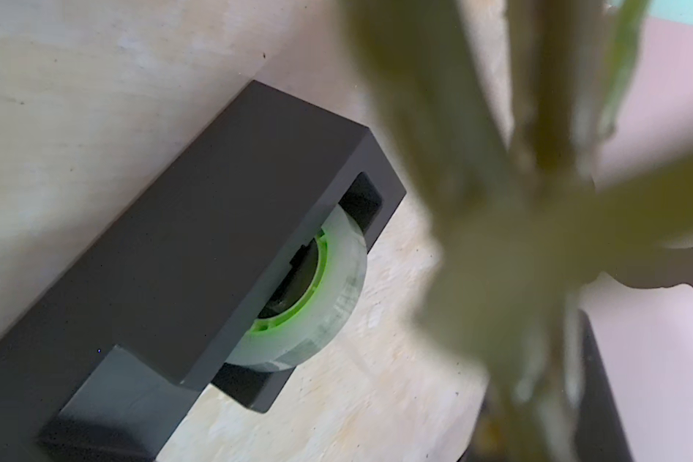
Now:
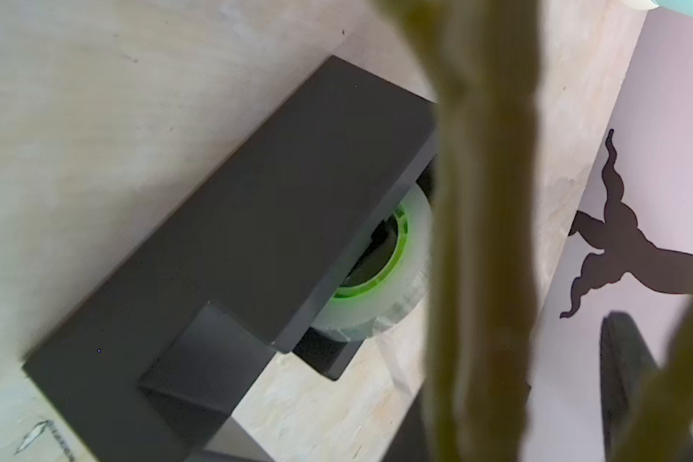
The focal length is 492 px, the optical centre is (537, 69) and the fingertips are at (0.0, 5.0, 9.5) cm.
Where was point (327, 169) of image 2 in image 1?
[247, 196]
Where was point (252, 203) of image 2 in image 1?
[166, 238]
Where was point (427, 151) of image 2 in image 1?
[351, 167]
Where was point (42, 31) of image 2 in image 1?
out of view
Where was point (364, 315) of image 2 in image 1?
[289, 343]
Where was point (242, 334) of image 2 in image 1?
[151, 376]
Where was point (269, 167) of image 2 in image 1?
[186, 199]
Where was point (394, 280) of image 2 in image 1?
[316, 303]
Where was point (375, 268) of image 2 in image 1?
[295, 295]
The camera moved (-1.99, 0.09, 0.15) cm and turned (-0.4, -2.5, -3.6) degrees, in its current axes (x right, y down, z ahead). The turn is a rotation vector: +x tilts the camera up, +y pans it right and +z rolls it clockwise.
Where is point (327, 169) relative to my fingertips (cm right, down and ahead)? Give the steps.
In image 1: (247, 196)
Lens distortion: small
With the camera's turn undone = (247, 196) rotated by (0.4, 2.5, 3.6) degrees = (269, 172)
Disparity in x = 269 − 327 = -58 px
Pixels from centre = 269 − 537 = -268 px
Depth = (focal length × move right − pixels from centre × move ahead) / disparity = (492 × (-1.99) − (-268) × 0.15) / (-58) = (-979.08 − (-40.2)) / (-58) = -938.88 / (-58) = 16.2 cm
Right of the camera ≈ -6.9 cm
Down from the camera ≈ 3.1 cm
From the fingertips = (right, down, depth) − fingertips = (-6.9, 3.1, 16.2) − (0.0, 5.0, 9.5) = (-6.9, -1.9, 6.7) cm
Between the fingers? no
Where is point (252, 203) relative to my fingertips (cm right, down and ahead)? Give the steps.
In image 1: (166, 238)
Lens distortion: small
With the camera's turn undone = (166, 238) rotated by (0.4, 2.5, 3.6) degrees = (190, 207)
Disparity in x = 190 − 252 = -62 px
Pixels from centre = 190 − 537 = -347 px
Depth = (focal length × move right − pixels from centre × move ahead) / disparity = (492 × (-1.99) − (-347) × 0.15) / (-62) = (-979.08 − (-52.05)) / (-62) = -927.03 / (-62) = 15.0 cm
Right of the camera ≈ -8.7 cm
Down from the camera ≈ 3.8 cm
From the fingertips = (right, down, depth) − fingertips = (-8.7, 3.8, 15.0) − (0.0, 5.0, 9.5) = (-8.7, -1.2, 5.5) cm
Between the fingers? no
